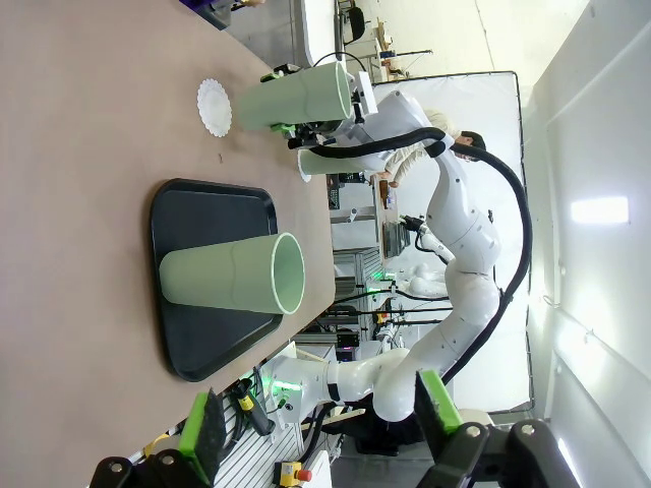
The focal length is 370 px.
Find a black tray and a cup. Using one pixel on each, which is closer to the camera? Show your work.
Black tray: pixel (193, 214), depth ≈ 48.8 cm
Cup: pixel (256, 273), depth ≈ 35.3 cm
Comparison: 35.3 < 48.8
Answer: cup
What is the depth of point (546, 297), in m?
3.59
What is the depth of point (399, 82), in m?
3.23
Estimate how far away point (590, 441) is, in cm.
239.8
